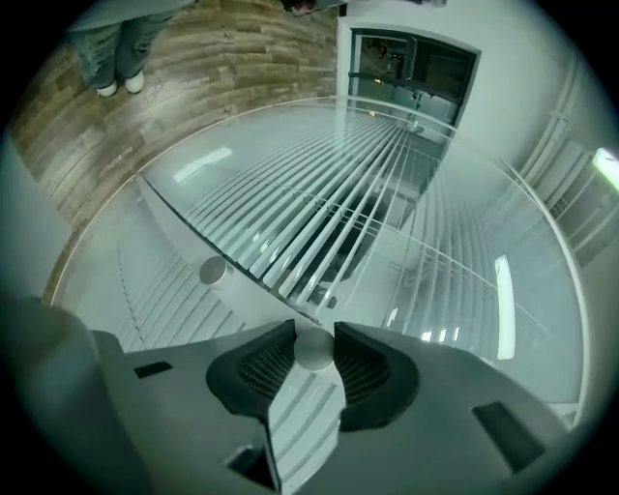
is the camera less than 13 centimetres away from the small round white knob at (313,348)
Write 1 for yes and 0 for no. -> 1
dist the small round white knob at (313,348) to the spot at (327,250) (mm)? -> Just about 124 millimetres.
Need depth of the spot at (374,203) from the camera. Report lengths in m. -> It's roughly 0.237 metres from the lens.
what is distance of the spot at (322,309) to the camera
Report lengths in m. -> Looks like 0.152 metres.
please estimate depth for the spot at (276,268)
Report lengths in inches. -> Its depth is about 7.1 inches.
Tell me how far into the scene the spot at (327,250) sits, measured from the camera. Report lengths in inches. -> Somewhere near 7.7 inches.
